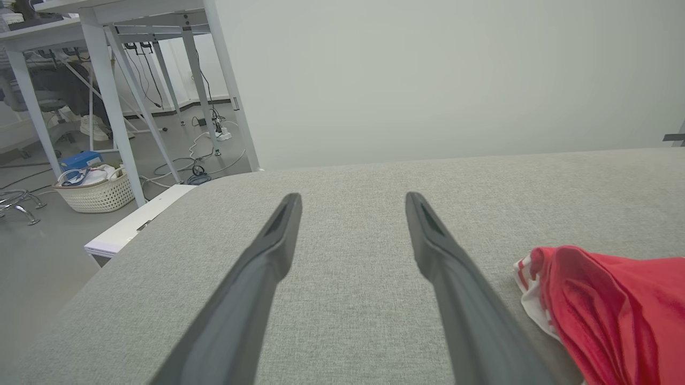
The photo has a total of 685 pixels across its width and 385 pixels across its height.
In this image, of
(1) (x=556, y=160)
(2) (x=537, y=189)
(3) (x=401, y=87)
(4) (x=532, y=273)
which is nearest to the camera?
(4) (x=532, y=273)

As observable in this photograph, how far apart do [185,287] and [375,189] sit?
0.267m

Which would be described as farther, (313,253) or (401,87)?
(401,87)

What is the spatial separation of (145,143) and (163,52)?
3.335 feet

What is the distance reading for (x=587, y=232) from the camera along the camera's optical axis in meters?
0.270

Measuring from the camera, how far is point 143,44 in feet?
6.588

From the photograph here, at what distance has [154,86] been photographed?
7.716ft

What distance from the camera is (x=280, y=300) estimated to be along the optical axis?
0.246 metres

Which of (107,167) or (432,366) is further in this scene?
(107,167)

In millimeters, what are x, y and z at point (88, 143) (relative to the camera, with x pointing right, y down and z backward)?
(-2105, -328, -2058)

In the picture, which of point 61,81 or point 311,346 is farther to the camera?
point 61,81

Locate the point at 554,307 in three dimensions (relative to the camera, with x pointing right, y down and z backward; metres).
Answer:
(0.145, 0.085, -0.173)

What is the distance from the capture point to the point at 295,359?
0.660ft

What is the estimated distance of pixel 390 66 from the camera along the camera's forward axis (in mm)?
616

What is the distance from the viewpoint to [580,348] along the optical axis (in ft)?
0.496

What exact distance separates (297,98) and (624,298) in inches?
26.40

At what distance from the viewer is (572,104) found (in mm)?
625

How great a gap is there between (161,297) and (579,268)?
1.213 ft

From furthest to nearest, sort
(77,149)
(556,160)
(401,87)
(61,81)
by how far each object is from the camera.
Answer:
(77,149), (61,81), (401,87), (556,160)

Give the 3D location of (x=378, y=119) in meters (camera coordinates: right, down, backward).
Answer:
(0.092, -0.169, -0.687)

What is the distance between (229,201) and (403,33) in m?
0.510

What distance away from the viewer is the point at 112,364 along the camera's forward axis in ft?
0.689

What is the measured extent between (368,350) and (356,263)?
8.5cm
